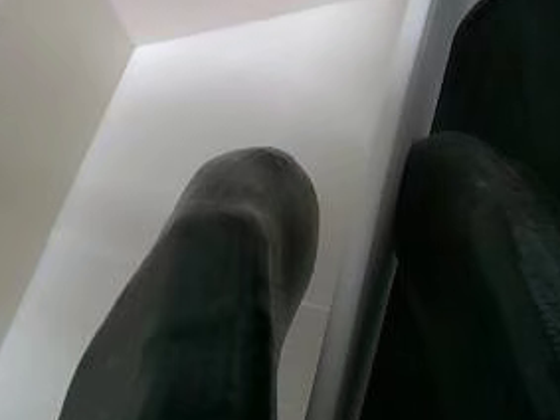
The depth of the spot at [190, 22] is 148 mm.
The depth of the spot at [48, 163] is 135 mm.
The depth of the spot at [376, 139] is 87 mm.
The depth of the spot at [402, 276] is 91 mm.
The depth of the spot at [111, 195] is 137 mm.
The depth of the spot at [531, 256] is 67 mm.
